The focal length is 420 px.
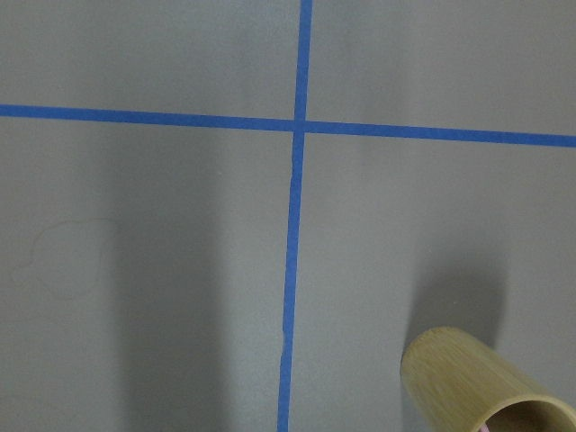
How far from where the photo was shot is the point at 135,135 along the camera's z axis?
0.358 metres

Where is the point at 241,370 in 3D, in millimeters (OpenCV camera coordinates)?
(-43, 140, 374)

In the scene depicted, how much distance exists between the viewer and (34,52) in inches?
13.82

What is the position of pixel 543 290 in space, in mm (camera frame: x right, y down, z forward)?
(230, 68, 375)

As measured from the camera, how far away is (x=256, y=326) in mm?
372

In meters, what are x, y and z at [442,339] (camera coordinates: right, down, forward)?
(0.128, 0.105, 0.349)

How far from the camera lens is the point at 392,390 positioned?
37.8 cm

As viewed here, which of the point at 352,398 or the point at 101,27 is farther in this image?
the point at 352,398

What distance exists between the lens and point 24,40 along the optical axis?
1.149 ft

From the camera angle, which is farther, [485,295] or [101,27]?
[485,295]

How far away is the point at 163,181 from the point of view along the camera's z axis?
0.361 metres

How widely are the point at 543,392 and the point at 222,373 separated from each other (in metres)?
0.249

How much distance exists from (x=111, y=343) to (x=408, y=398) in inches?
10.71

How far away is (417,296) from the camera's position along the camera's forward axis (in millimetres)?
373

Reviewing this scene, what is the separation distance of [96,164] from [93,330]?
0.482 ft

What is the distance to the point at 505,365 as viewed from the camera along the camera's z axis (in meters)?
0.295

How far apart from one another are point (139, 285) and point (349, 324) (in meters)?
0.190

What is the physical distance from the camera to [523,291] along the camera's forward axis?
1.231ft

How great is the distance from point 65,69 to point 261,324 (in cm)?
27.7

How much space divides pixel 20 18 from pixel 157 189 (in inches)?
7.20
